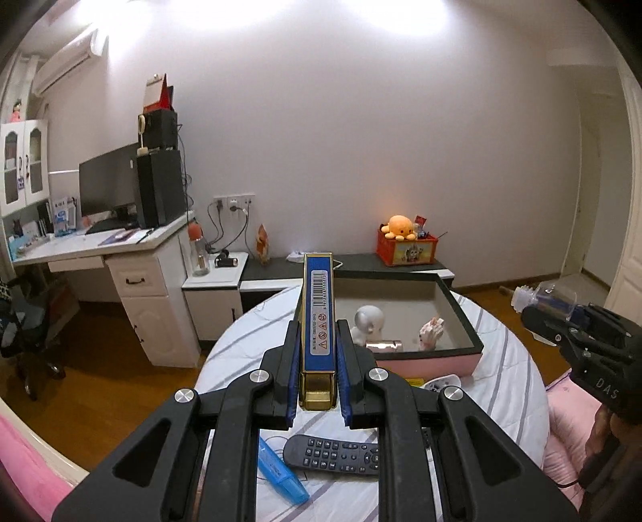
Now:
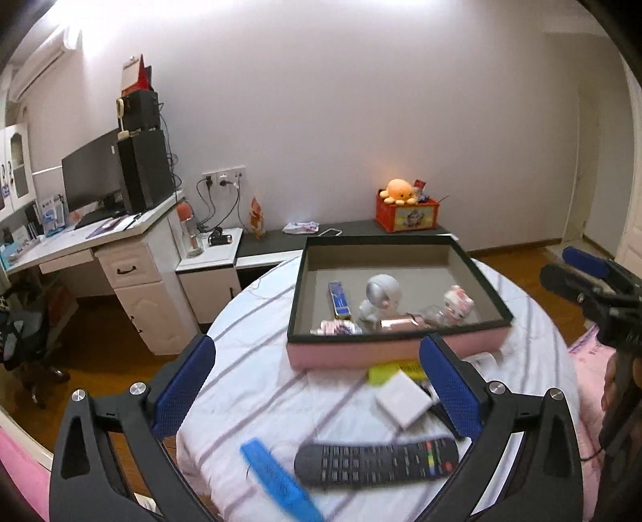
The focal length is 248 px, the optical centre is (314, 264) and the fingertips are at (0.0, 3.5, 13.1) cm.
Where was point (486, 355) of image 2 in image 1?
[453, 376]
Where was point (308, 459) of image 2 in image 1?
[295, 447]
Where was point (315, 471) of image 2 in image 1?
[299, 457]
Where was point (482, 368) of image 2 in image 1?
[448, 386]
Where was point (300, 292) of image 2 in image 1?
[298, 317]
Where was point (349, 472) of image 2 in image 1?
[327, 461]
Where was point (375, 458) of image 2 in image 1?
[351, 453]
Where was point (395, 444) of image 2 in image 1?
[369, 444]
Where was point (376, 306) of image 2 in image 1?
[362, 332]
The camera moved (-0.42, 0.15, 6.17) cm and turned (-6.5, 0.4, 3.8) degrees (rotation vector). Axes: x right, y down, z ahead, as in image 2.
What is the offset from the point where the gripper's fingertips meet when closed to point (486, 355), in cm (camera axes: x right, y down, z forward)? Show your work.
Same point in image 1: (453, 376)
Lens distortion: too large to triangulate
Estimated depth ~ 20.3 cm
Right of the camera ~ 18.2 cm
Down from the camera ~ 9.7 cm
Offset = (right, down, depth) - fingertips = (18.2, 9.7, 20.3) - (0.0, 3.5, 13.1) = (18.2, 6.2, 7.2) cm
Would closing now pinch that exact spot? no
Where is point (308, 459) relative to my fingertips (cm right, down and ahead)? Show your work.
Same point in image 1: (295, 447)
Lens distortion: significant, but it mostly cancels in the depth
Corrected for the turn = (295, 447) rotated by (6.5, -0.4, -3.8) degrees = (305, 408)
Parallax in y = 408 - 459 = -51 px
Pixels from centre = 408 - 264 = 144 px
Depth = (focal length * move down - pixels from centre * move ahead) / parallax = (248 * 0.15 - 144 * 6.17) / (-51) = (37.2 - 888.48) / (-51) = -851.28 / (-51) = 16.7 cm
Right of the camera ~ -0.5 cm
Down from the camera ~ 17.1 cm
Offset = (right, down, depth) - fingertips = (-0.5, 17.1, 16.7) - (0.0, 3.5, 13.1) = (-0.5, 13.6, 3.6) cm
Would closing now pinch that exact spot? no
